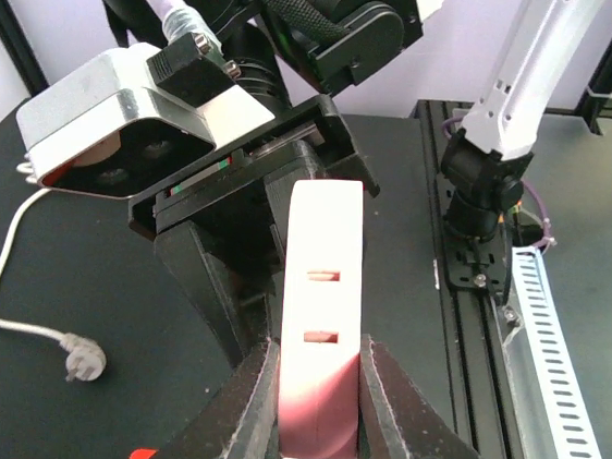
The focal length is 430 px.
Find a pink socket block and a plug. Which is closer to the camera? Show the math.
Pink socket block: pixel (320, 335), depth ≈ 8.7 cm
Plug: pixel (86, 362), depth ≈ 41.4 cm
Comparison: 8.7 < 41.4
Closer: pink socket block
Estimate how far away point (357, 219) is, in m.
0.095
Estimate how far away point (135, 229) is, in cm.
18.6
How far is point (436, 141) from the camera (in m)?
0.698
